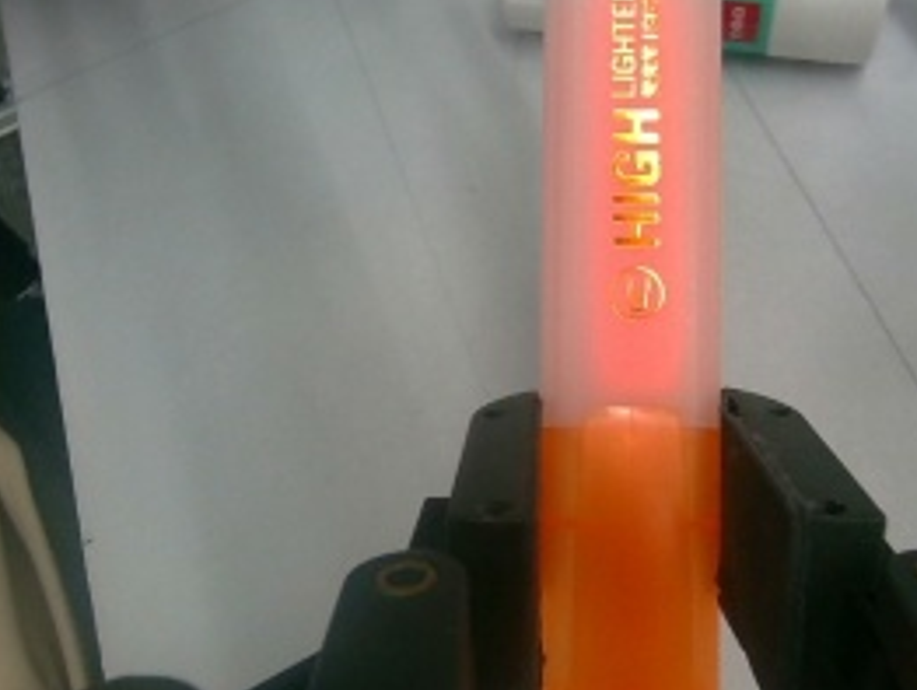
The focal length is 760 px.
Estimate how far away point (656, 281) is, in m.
0.082
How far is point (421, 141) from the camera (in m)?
0.209
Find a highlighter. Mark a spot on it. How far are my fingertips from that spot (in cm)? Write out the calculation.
Where the fingertips would meet: pixel (622, 456), depth ≈ 11.2 cm
Highlighter: pixel (628, 453), depth ≈ 8.2 cm
Forward = object depth - fingertip depth = 8.2 - 11.2 = -3.0 cm
Right of the fingertips ≈ -0.2 cm
Down from the fingertips ≈ -0.2 cm
Distance = √(forward² + right² + down²) = √((-3.0)² + (-0.2)² + (-0.2)²) = 3.0 cm
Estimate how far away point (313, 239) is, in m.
0.206
